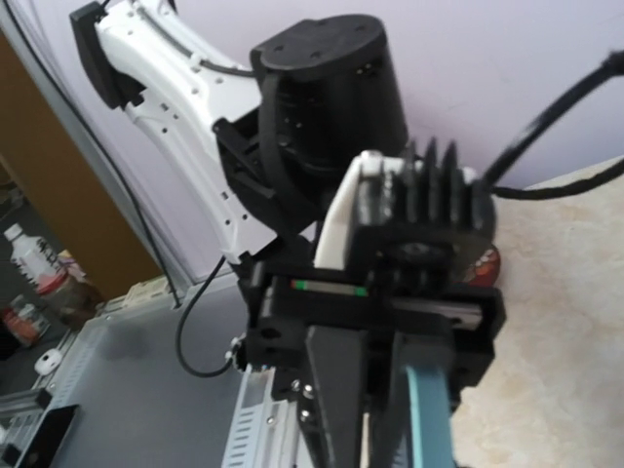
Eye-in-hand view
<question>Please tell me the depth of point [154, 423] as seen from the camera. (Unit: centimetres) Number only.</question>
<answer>58.6</answer>
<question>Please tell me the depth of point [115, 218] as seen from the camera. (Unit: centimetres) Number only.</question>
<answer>152.2</answer>
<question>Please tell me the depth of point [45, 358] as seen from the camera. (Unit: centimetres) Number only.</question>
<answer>82.4</answer>
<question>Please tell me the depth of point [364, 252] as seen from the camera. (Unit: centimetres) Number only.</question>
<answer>12.9</answer>
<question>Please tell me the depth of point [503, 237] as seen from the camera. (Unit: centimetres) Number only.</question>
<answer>59.2</answer>
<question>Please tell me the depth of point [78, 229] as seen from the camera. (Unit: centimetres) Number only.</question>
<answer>156.6</answer>
